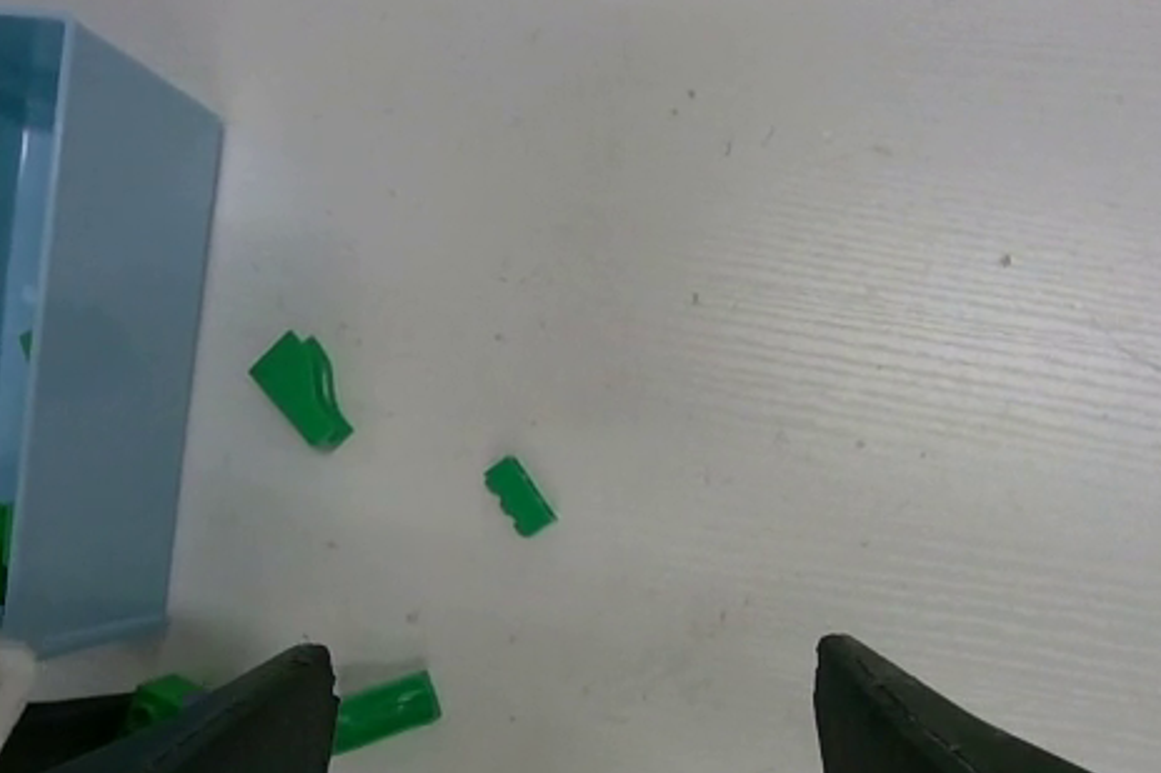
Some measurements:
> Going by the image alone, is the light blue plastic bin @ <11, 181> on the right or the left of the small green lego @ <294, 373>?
left
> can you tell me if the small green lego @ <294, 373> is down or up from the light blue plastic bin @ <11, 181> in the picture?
down
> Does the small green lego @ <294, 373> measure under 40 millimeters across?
Yes
